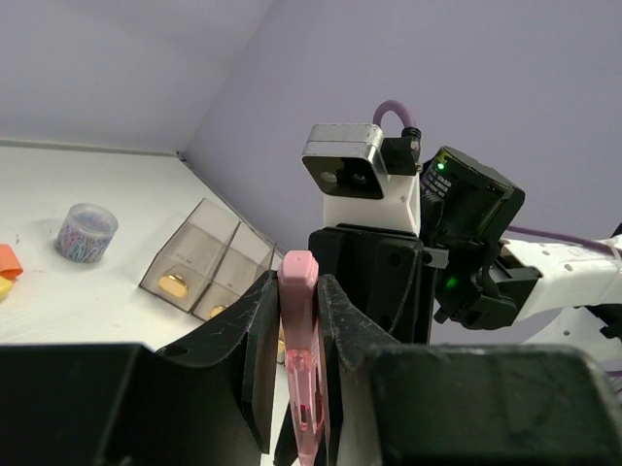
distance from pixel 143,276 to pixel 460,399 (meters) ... 0.562
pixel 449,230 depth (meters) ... 0.262
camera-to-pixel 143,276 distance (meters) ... 0.532
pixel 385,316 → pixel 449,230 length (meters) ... 0.098
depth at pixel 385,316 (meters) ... 0.196
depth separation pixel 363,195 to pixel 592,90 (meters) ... 0.411
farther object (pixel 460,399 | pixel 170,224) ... pixel 170,224
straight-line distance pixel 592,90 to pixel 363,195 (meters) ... 0.639
